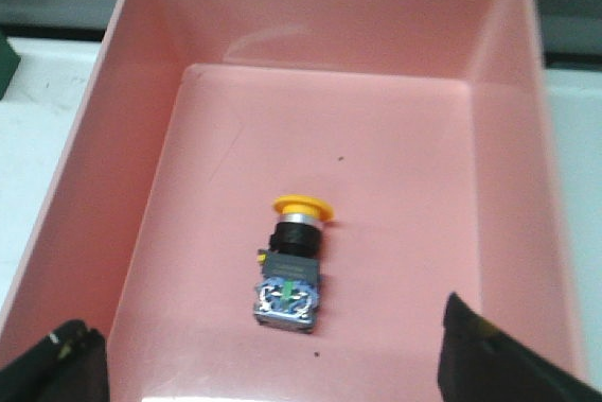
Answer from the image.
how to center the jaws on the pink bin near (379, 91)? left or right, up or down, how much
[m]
0.084 to the right, then 0.018 up
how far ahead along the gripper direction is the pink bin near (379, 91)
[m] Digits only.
0.295
